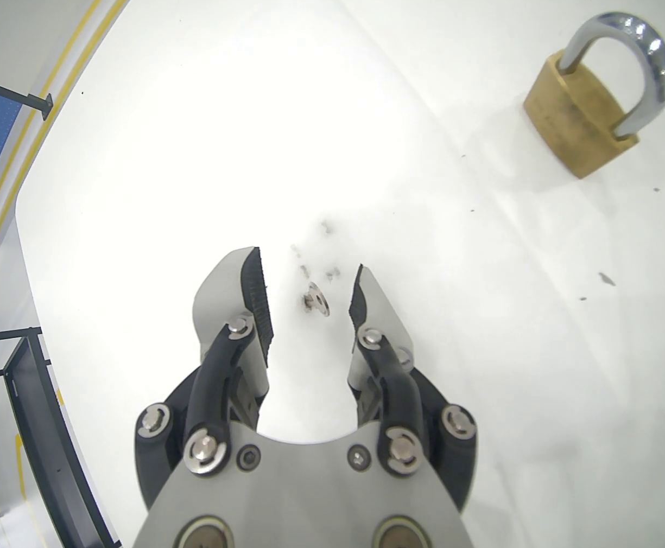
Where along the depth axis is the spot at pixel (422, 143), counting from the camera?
Estimated at 14 cm.
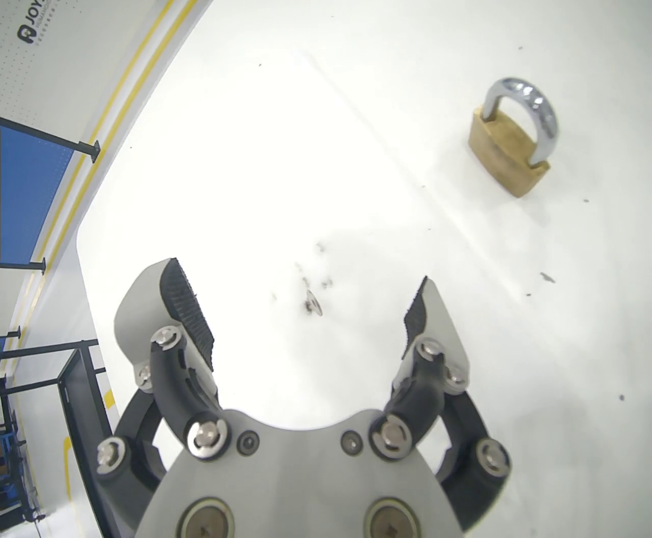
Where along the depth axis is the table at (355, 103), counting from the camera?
Estimated at 18 cm.
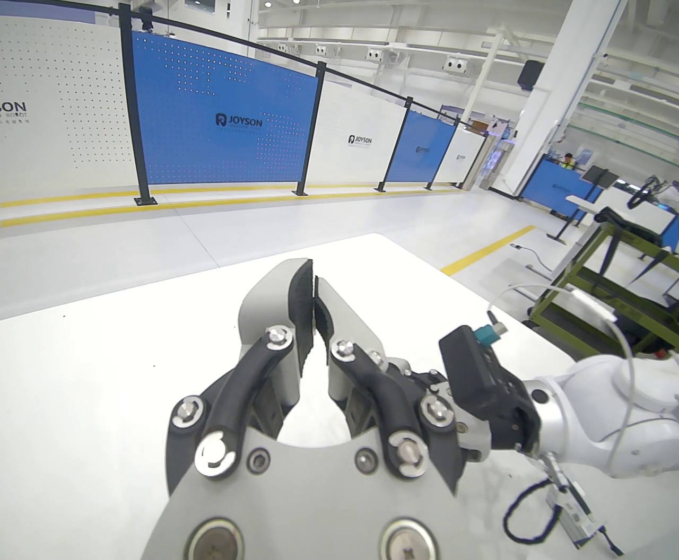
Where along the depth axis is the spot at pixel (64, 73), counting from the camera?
Estimated at 120 cm.
